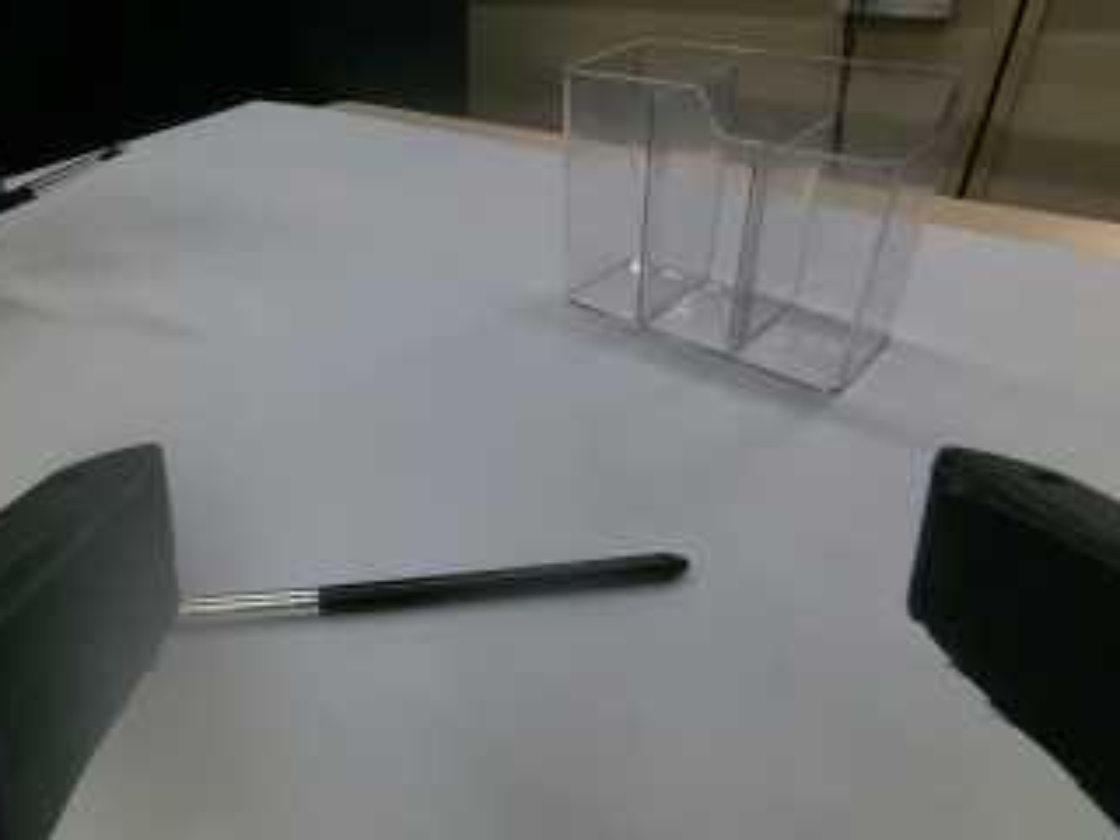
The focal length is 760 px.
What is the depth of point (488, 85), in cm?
179.3
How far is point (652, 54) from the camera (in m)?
0.315
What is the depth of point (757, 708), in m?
0.179
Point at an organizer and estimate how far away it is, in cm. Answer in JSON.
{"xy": [754, 155], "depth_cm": 25.1}
